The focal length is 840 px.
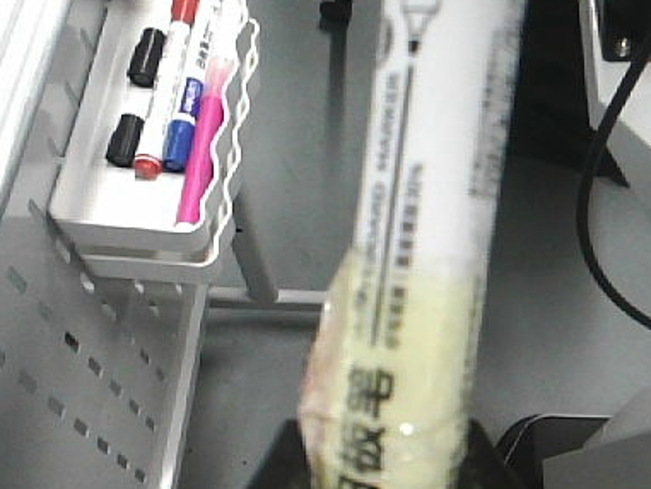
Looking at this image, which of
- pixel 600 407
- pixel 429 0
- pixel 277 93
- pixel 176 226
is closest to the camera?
pixel 429 0

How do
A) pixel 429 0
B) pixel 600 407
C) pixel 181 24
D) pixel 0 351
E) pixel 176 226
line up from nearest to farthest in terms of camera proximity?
pixel 429 0 < pixel 0 351 < pixel 176 226 < pixel 181 24 < pixel 600 407

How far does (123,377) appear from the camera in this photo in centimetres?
60.6

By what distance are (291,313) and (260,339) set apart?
0.191 ft

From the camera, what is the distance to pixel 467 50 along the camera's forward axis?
9.1 cm

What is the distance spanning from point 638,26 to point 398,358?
395mm

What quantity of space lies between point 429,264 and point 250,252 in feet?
3.022

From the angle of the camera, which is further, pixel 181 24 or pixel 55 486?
pixel 181 24

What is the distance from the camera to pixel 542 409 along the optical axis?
1.132 m

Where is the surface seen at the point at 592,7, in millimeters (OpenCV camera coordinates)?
(149, -133, 465)

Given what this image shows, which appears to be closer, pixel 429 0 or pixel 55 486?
pixel 429 0

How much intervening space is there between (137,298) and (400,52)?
55.8 cm

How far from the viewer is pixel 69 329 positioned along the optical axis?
51.1cm

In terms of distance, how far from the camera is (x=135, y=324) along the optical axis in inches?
24.67

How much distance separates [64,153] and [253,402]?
2.401 feet

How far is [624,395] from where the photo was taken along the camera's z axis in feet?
3.724

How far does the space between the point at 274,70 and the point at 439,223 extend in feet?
4.607

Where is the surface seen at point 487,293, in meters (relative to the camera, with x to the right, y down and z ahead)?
(0.238, 0.072, 1.222)

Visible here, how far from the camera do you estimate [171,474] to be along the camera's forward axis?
690 millimetres

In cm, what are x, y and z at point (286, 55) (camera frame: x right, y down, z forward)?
(-6.8, -32.9, 147.7)

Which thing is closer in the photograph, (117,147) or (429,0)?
(429,0)

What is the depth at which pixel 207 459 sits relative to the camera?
1144mm

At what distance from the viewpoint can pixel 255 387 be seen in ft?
3.894
